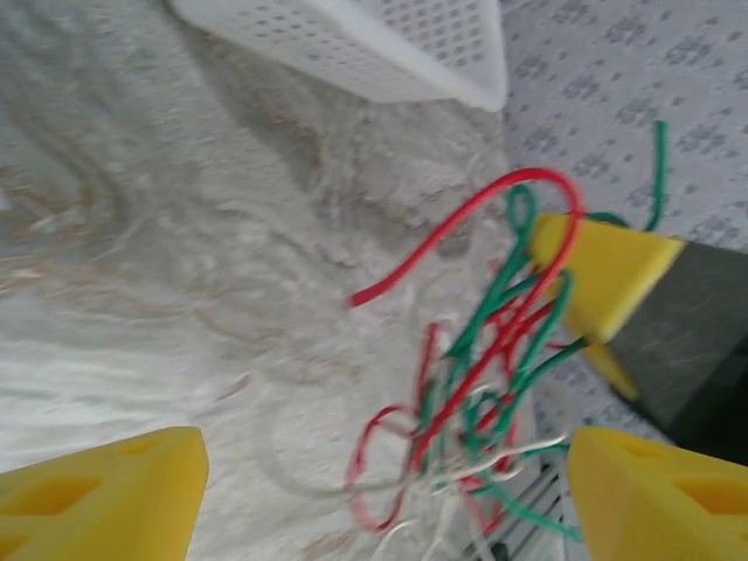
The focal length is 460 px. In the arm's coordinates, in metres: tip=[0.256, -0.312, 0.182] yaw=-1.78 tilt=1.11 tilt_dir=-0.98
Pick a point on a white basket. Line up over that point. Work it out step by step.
White basket: at (388, 52)
Spot straight below the gripper: (62, 424)
Error right in the image ≈ 0.079 m
Error up in the image ≈ 0.180 m
Image right, in the arm's axes = (cos(yaw), sin(yaw)) = (cos(-1.78), sin(-1.78)) = (-0.208, -0.978)
Image up, in the arm's axes = (-sin(yaw), cos(yaw)) = (0.978, -0.208)
Move = error right × image right + error up × image up = 0.079 × (-0.208, -0.978) + 0.180 × (0.978, -0.208) = (0.160, -0.115) m
Target = tip + move = (0.256, -0.312) + (0.160, -0.115) = (0.416, -0.427) m
Distance to move = √(0.160² + (-0.115)²) = 0.197 m
Lined up before the move (within 0.02 m)? 0.197 ≥ 0.02, so no
